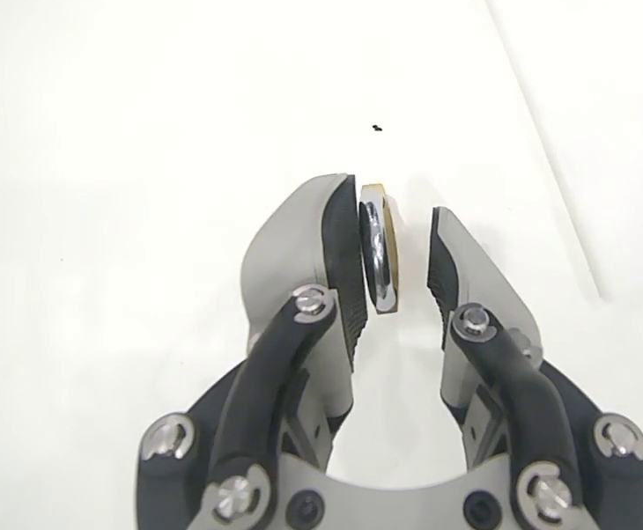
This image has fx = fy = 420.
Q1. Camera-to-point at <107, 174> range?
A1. 0.20 meters.

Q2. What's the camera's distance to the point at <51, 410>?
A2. 0.21 meters.

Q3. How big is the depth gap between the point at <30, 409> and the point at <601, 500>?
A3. 0.15 meters.

